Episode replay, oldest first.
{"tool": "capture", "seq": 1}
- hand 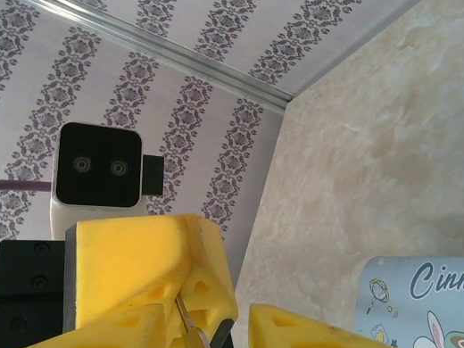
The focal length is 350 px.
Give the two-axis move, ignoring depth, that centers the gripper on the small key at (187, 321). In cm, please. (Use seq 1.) 0.6 cm left, then 0.5 cm down
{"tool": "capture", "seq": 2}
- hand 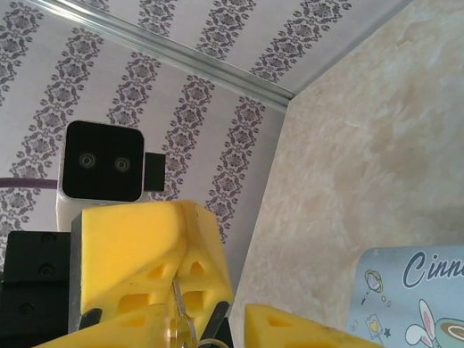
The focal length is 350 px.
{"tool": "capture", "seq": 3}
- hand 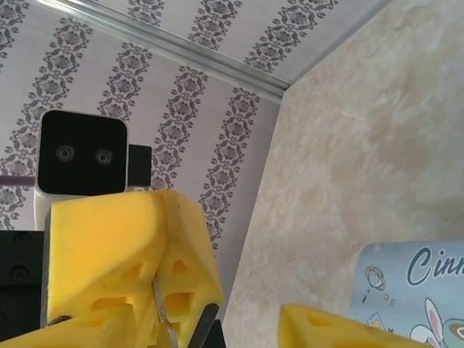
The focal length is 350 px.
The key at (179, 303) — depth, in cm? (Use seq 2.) 10.8 cm
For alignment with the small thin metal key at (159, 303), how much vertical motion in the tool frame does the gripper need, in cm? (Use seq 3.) 0.4 cm up
